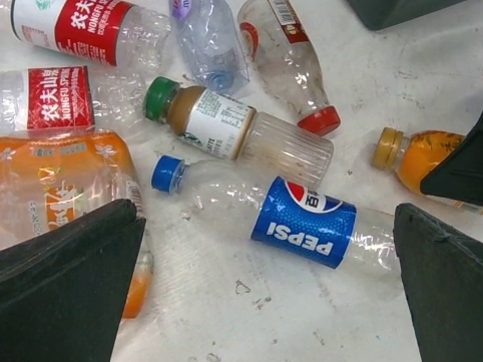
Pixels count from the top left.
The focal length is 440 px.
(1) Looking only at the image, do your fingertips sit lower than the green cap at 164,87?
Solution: yes
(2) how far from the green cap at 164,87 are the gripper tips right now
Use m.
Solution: 0.258 m
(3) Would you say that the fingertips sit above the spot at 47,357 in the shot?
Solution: yes
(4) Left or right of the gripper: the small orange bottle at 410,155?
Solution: right
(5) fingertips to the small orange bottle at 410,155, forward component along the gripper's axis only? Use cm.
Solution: 18.1 cm
